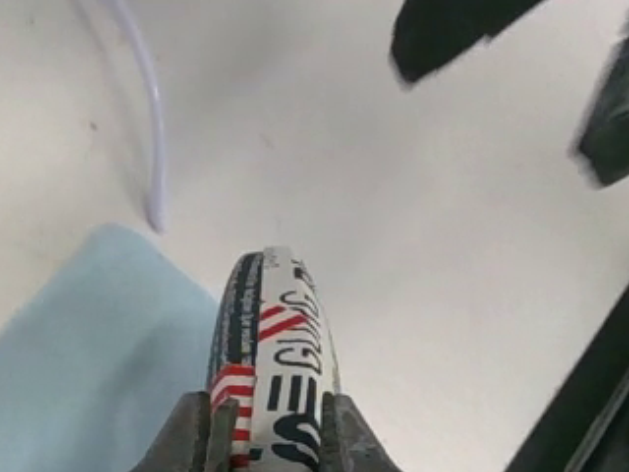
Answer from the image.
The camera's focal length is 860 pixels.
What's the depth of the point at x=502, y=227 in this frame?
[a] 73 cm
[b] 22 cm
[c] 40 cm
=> c
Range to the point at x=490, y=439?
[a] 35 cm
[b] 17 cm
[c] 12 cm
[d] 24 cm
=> a
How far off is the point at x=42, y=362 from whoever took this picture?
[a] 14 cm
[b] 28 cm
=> b
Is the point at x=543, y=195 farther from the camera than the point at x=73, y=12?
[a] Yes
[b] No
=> a
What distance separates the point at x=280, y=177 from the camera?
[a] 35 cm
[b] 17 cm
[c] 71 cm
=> a
